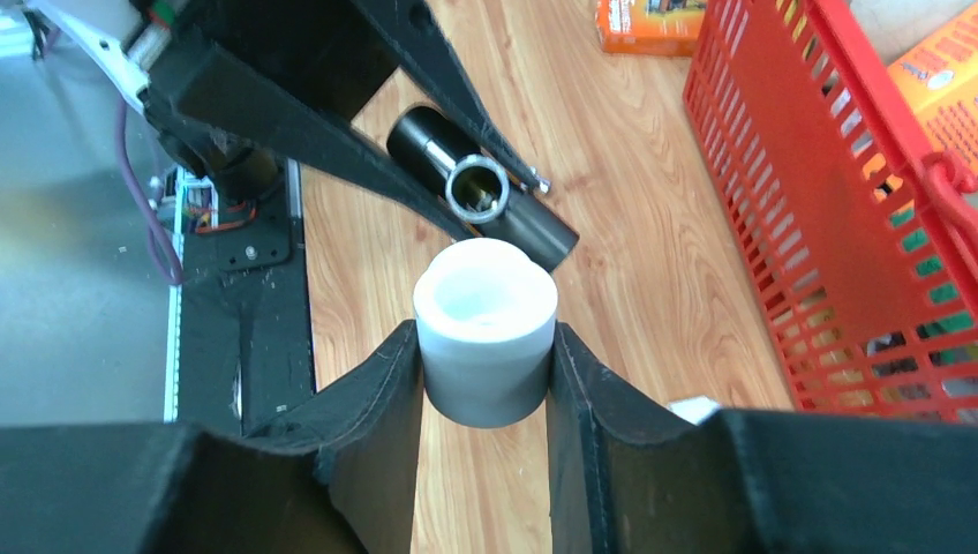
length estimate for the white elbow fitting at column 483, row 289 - 4.7 cm
